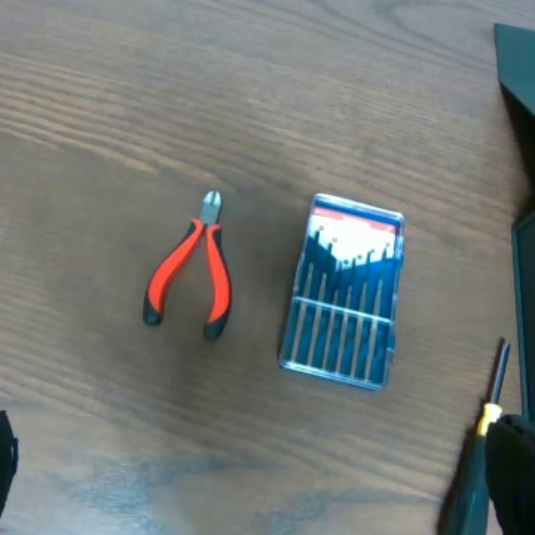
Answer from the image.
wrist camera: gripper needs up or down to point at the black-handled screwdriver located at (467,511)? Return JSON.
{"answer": "down"}

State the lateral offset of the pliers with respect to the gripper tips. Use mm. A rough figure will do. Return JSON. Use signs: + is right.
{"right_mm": -33}

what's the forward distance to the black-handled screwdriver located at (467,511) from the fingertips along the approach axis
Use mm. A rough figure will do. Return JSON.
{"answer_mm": 123}

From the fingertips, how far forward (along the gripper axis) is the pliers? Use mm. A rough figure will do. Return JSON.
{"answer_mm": 252}

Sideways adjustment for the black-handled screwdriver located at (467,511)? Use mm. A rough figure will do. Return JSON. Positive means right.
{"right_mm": 130}

